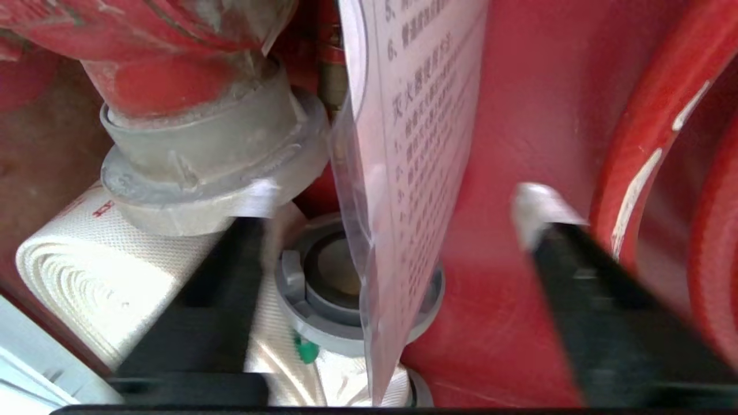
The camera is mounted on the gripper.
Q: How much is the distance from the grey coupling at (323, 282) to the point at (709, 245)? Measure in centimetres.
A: The estimated distance from the point at (709, 245) to the grey coupling at (323, 282) is 19.1 cm.
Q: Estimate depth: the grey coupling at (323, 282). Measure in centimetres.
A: The picture puts the grey coupling at (323, 282) at a depth of 24.2 cm.
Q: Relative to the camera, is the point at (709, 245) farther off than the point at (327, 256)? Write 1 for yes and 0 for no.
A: 0
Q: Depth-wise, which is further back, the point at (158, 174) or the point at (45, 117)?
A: Measured from the camera, the farther of the point at (158, 174) and the point at (45, 117) is the point at (45, 117).
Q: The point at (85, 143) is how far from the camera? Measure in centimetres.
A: The point at (85, 143) sits 28.5 cm from the camera.
